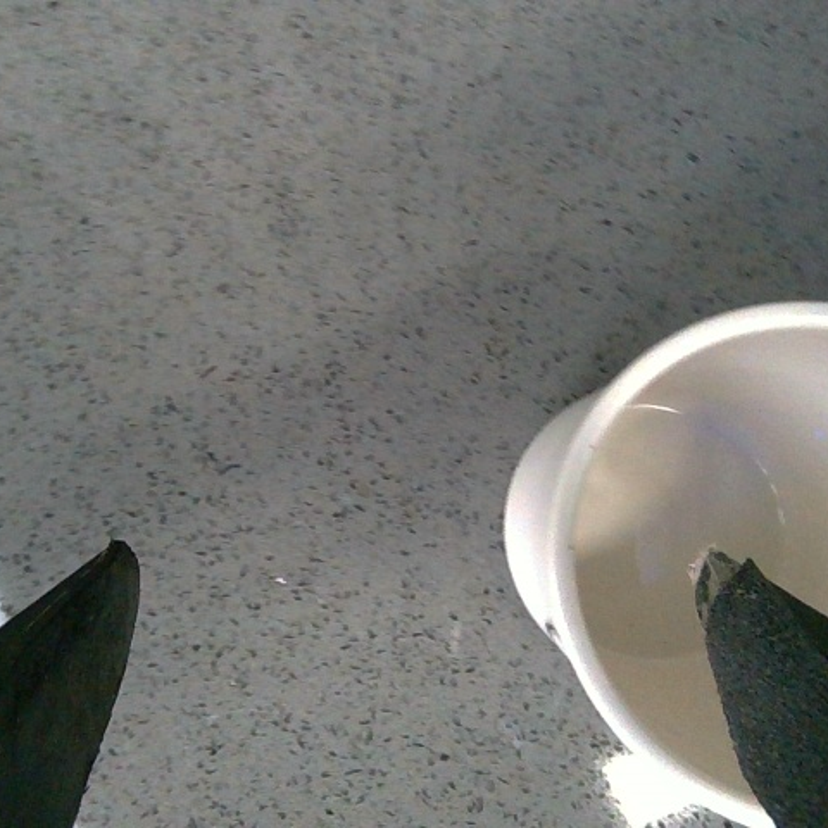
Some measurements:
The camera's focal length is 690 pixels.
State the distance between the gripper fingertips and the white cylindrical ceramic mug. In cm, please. 14.6 centimeters
